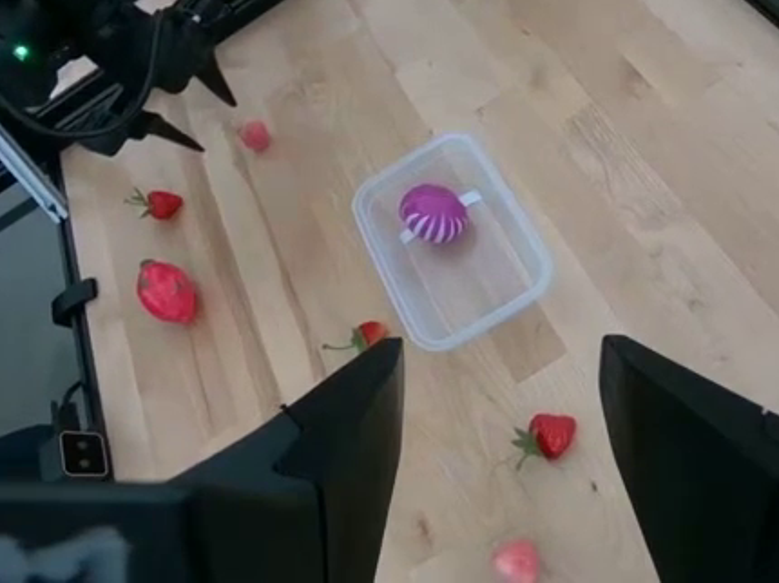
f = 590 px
1. Along the line the hand is pointing, how far ahead of the fingertips does the magenta ball at <432, 210> lie?
Options: 0.37 metres | 0.82 metres | 1.79 metres | 0.17 metres
0.37 metres
2. Give me the side offset to the magenta ball at <432, 210>, measured from the fingertips.
Options: left by 0.02 metres | right by 0.02 metres
left by 0.02 metres
